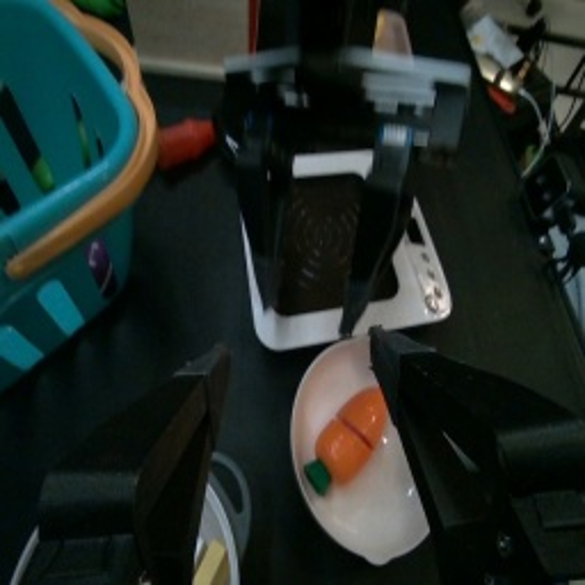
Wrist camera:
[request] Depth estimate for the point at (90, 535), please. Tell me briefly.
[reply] The range from the camera to the point at (90, 535) is 6.8 cm.
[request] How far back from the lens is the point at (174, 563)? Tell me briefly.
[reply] The point at (174, 563) is at a depth of 9.7 cm.
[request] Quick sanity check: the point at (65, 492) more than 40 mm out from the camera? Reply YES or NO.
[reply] YES.
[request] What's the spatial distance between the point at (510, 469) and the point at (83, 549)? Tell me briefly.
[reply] distance from the point at (510, 469) to the point at (83, 549) is roughly 8.5 cm
